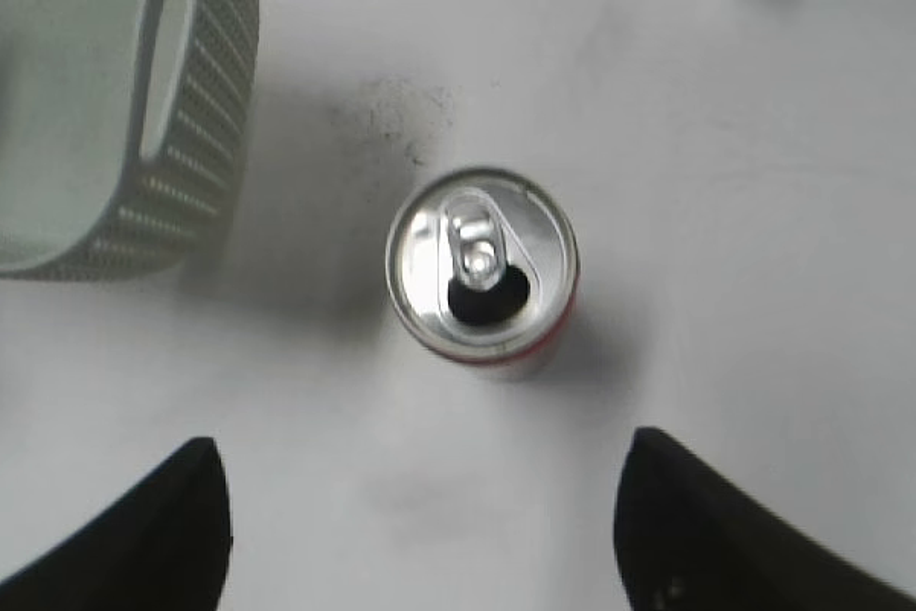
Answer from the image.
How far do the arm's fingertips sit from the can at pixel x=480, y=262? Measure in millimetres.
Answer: The can at pixel x=480, y=262 is located 90 millimetres from the end effector's fingertips.
